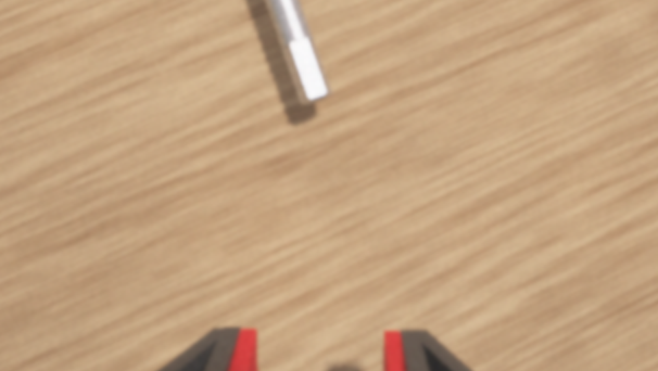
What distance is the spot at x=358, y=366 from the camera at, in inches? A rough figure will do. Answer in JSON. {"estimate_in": 5}
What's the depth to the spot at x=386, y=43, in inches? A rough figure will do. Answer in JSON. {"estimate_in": 5}
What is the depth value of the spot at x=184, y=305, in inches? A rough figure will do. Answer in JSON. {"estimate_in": 5}
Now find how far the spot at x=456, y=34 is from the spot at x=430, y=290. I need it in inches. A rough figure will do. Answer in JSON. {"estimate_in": 2}
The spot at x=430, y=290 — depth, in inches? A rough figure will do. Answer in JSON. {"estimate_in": 5}
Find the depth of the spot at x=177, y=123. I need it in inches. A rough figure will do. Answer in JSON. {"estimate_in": 5}
